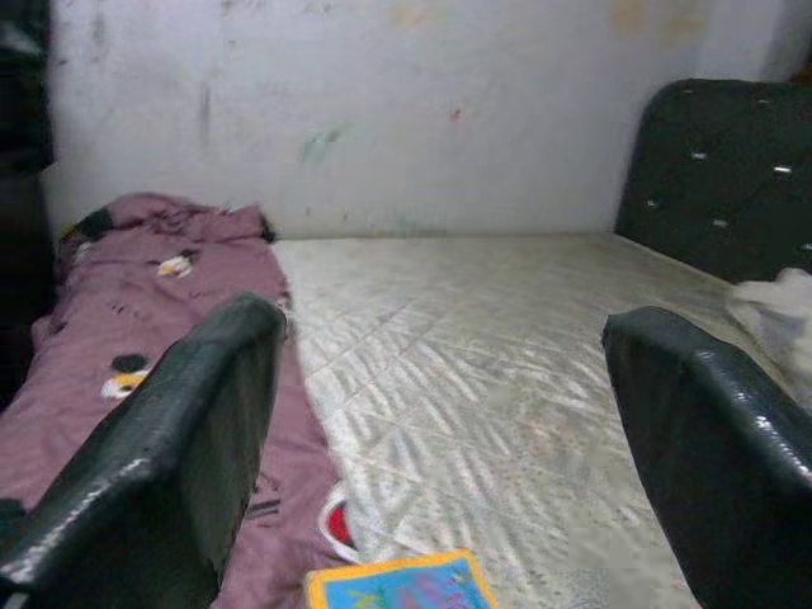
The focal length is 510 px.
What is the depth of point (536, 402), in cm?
68.0
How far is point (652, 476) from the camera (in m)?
0.084
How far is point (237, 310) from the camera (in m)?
0.087
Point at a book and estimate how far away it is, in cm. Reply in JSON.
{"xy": [404, 585], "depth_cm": 42.1}
